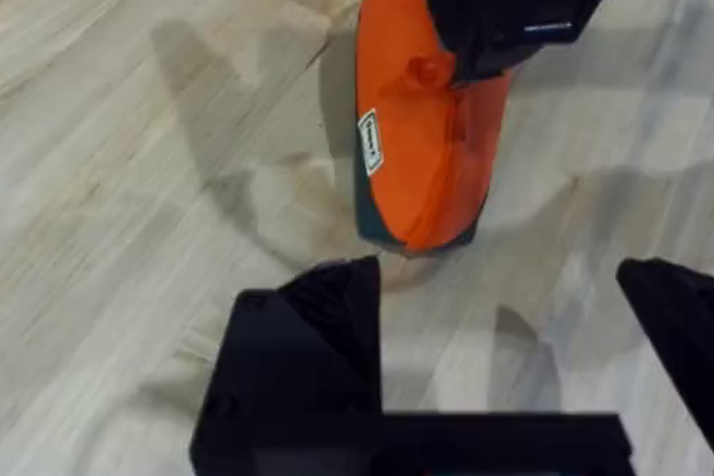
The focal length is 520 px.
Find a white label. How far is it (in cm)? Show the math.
Pixel: (368, 127)
Edge pixels: (366, 114), (375, 171)
Span in the image = sqrt((375 - 366)^2 + (171 - 114)^2) = 58 px
True span ≈ 3.5 cm
Distance from the camera = focal length * true span / span in the image = 520 * 3.5 / 58 = 31.4 cm
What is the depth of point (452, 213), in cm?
29.1
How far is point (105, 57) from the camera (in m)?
0.354
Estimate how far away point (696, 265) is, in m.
0.374
